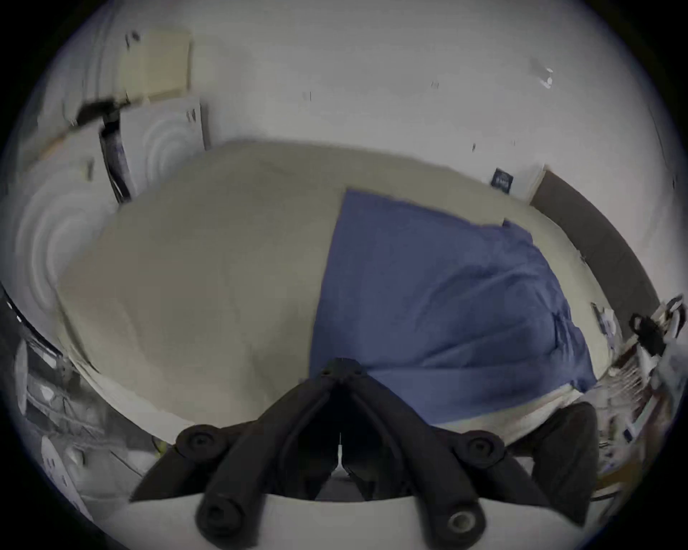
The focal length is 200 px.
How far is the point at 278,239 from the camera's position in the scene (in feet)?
1.036

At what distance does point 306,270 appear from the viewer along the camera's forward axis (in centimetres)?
27.9

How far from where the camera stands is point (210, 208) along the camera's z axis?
357mm

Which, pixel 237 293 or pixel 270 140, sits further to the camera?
pixel 270 140

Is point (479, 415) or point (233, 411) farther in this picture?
point (479, 415)

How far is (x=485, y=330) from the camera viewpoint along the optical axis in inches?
9.74

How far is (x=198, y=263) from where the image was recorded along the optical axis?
0.845 ft

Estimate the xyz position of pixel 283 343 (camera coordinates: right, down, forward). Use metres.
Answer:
(-0.065, 0.073, 0.204)

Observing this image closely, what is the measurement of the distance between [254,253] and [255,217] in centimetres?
10.4

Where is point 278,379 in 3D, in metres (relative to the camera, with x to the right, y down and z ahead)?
(-0.065, 0.102, 0.177)

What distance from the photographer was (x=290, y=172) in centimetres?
51.3

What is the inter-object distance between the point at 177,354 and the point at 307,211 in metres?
0.324

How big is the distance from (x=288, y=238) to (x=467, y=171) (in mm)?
1211

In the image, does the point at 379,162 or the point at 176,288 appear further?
the point at 379,162

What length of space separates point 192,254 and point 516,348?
1.757 feet

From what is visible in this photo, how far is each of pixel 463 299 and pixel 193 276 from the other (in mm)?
403

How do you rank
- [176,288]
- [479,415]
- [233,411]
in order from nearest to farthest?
[233,411], [479,415], [176,288]

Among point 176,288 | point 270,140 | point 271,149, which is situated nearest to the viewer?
point 176,288

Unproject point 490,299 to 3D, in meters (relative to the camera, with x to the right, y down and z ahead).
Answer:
(0.244, 0.040, 0.283)

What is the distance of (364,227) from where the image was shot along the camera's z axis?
0.362 m

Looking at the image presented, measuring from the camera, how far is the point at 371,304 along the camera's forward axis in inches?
10.09

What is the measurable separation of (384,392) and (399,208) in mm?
409

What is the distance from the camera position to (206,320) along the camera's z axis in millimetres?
202
